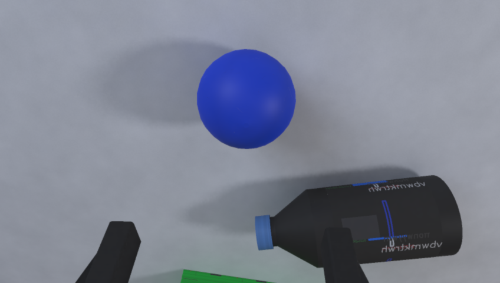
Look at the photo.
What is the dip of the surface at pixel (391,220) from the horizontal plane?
49 degrees
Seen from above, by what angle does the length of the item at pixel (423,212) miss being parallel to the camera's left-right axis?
9 degrees
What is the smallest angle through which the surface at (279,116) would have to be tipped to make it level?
37 degrees
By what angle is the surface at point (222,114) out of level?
25 degrees
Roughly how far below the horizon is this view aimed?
56 degrees
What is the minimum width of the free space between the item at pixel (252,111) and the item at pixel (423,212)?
7.3 centimetres
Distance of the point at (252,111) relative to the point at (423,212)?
16.4 centimetres
